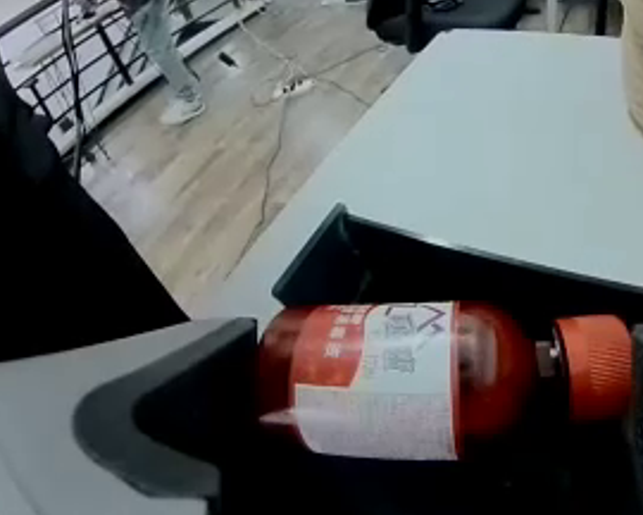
- How far does the camera sit from the open black box at pixel (365, 253), in cm?
- Roughly 15.3 cm.
- Along the viewing direction, how far away is the small red bottle at pixel (415, 380), in cm?
- The small red bottle at pixel (415, 380) sits about 8.1 cm away.
- Say the depth of the surface at (458, 344). Use cm.
- About 8.0 cm from the camera.
- dist the small red bottle at pixel (415, 380) to the open black box at pixel (365, 253), in cm?
- About 7.7 cm apart.
- Give me the depth of the surface at (129, 201). Use cm.
- 188.7 cm from the camera.
- Please identify which of the surface at (234, 17) and the surface at (477, 203) is nearest the camera.
- The surface at (477, 203), I think.
- Tell me the distance from the camera to the surface at (594, 151). Use cm.
- 16.5 cm, roughly.
